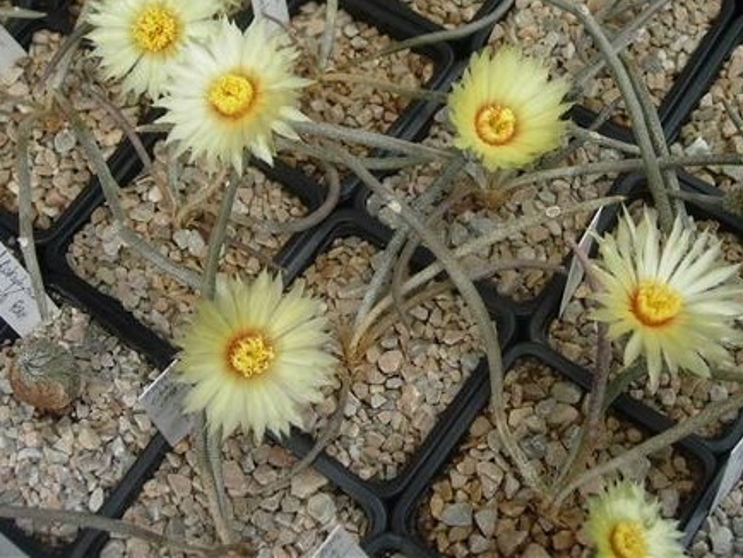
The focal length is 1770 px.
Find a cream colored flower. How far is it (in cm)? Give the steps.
Position in the image: (668, 296)
Endpoints: (617, 226), (714, 362)
Size in the image = √((714 − 617)² + (362 − 226)²) = 167 px
True size ≈ 4.6 cm
Depth = focal length × true size ÷ size in the image = 1770 × 4.6 ÷ 167 = 48.8 cm
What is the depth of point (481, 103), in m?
0.514
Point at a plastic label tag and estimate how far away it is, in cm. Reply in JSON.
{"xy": [738, 461], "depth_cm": 54.2}
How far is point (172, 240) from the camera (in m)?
0.609
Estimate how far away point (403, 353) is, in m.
0.586
